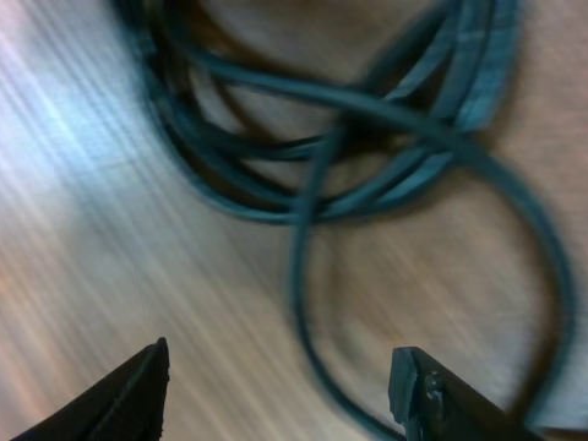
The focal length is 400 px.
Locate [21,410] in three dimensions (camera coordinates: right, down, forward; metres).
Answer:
(-0.119, 0.083, 0.169)

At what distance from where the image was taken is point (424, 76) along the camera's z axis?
0.314 ft

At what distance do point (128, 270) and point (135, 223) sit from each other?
0.018 meters

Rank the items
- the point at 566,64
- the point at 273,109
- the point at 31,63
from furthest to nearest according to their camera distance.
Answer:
the point at 31,63 > the point at 273,109 > the point at 566,64

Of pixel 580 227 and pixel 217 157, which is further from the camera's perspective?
pixel 217 157

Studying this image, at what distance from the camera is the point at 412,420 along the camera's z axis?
8.6cm

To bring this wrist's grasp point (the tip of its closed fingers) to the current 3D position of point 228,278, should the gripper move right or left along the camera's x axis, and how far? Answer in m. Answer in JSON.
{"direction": "left", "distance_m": 0.019}

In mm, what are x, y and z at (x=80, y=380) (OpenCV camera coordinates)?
(-85, 64, 155)

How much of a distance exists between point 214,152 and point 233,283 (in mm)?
42

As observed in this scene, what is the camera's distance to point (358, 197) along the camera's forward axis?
106 mm

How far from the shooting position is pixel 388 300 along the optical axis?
113 millimetres

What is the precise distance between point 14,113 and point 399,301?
15.0cm

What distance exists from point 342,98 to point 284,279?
5.6cm

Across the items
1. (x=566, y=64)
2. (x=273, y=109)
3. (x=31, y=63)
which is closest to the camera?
(x=566, y=64)

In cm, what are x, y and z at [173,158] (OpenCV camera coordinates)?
(-3.9, -2.0, 12.6)

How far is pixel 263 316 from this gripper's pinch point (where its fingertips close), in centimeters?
3.2

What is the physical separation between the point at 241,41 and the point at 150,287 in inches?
3.39

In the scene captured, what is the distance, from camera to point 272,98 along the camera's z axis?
0.372ft

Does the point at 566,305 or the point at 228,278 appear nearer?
the point at 566,305

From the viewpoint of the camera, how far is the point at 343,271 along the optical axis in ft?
0.380

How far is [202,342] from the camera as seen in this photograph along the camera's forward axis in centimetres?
13.4

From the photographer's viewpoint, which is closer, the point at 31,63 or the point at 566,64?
the point at 566,64

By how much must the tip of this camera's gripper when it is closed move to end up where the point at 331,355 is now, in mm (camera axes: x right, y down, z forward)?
(14, 7, 26)

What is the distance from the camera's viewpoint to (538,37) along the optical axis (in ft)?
0.304

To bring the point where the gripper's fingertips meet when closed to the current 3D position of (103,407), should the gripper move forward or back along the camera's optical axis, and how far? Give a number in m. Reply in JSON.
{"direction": "back", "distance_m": 0.032}

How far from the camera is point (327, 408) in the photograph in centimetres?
12.4
